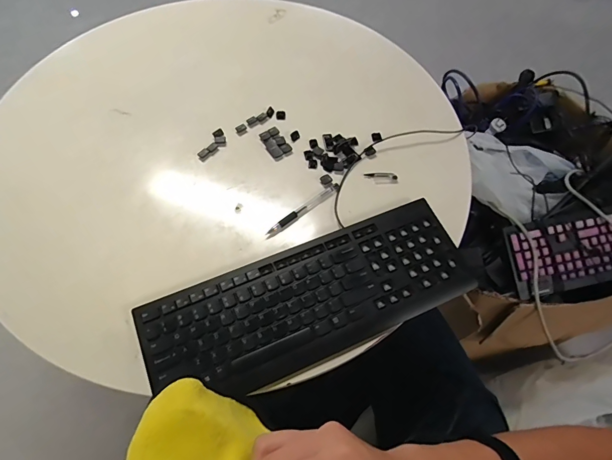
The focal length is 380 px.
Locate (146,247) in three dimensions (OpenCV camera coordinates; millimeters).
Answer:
(-219, 24, 525)

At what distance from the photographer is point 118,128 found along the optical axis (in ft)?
2.066

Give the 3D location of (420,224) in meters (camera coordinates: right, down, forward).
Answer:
(0.163, -0.008, 0.546)

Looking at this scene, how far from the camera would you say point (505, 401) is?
38.42 inches

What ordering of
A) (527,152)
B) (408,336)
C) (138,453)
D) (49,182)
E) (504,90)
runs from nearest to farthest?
1. (138,453)
2. (49,182)
3. (408,336)
4. (527,152)
5. (504,90)

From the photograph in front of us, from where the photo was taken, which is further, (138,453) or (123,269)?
(123,269)

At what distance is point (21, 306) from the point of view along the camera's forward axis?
474mm

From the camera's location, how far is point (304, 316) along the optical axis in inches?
18.43

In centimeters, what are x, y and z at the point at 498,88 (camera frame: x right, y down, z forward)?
(53.4, -39.1, 106.1)

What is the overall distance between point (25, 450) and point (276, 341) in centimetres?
106.0

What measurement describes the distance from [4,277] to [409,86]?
0.719 m

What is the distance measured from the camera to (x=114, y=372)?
44.4 centimetres

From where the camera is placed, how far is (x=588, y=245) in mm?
778

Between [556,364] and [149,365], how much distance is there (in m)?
1.009

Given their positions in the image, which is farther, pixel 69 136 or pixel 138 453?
pixel 69 136

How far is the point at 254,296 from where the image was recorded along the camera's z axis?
0.478 metres

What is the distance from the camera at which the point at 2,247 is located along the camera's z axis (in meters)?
0.509

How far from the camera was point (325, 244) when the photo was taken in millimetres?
520

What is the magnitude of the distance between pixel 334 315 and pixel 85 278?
32.6 centimetres

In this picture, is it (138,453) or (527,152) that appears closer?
(138,453)

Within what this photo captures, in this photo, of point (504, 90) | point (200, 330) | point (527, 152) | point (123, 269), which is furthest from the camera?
point (504, 90)

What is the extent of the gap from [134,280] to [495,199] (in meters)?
0.670

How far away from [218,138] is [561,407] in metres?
0.930
